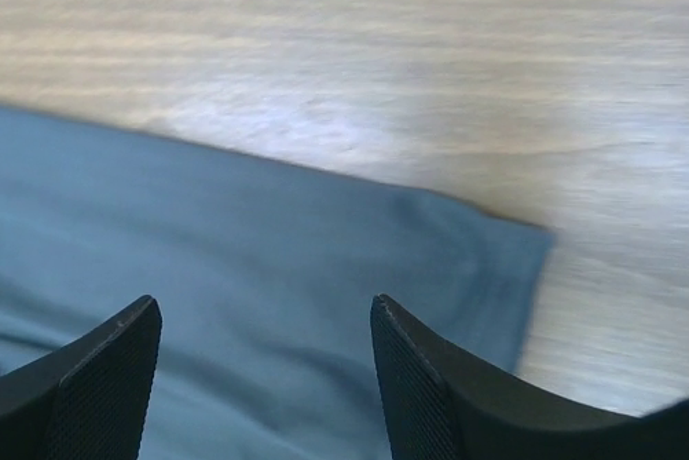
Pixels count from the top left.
(1) What is the lateral distance, with direction, from the gripper tips to the grey fabric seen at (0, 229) in centimetres? Number only. Count left as positive.
Solution: 14.3
(2) Tell me the distance from the viewpoint to the grey fabric. Report lengths in centimetres. Number only.
Solution: 28.3
